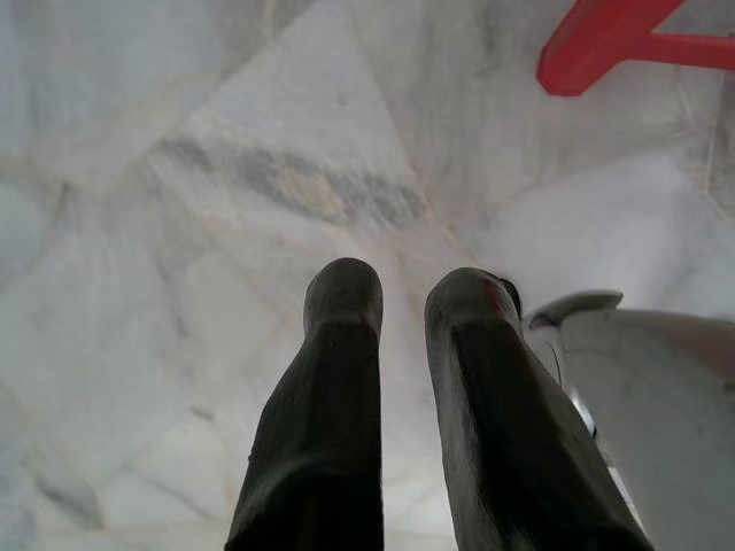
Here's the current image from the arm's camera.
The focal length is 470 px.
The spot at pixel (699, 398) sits 165 mm from the camera.
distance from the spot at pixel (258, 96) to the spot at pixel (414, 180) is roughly 245 mm
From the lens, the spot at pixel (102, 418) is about 672 mm away.
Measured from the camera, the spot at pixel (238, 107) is 644 mm away.
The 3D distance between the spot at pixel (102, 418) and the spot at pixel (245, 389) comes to 219 mm.
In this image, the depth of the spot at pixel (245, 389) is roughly 656 mm.
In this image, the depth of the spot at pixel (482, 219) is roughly 623 mm.
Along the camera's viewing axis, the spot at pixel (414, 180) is 629 mm out.
